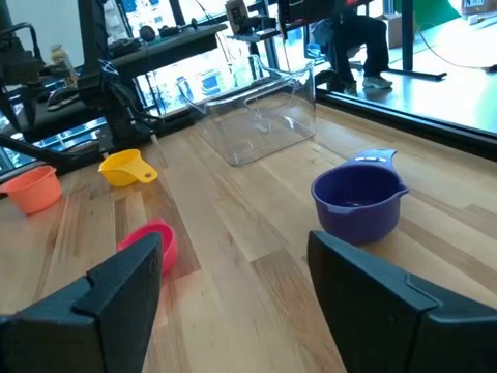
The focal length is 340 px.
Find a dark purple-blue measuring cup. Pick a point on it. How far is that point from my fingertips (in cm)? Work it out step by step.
Where the fingertips would meet: pixel (241, 245), depth ≈ 10.9 cm
Dark purple-blue measuring cup: pixel (358, 191), depth ≈ 33.4 cm
Forward = object depth - fingertip depth = 33.4 - 10.9 = 22.5 cm
Right of the fingertips ≈ 13.9 cm
Down from the fingertips ≈ -1.6 cm
Total distance = √(forward² + right² + down²) = √(22.5² + 13.9² + (-1.6)²) = 26.5 cm
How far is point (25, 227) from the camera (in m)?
0.545
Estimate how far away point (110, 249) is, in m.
0.416
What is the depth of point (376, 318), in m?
0.071
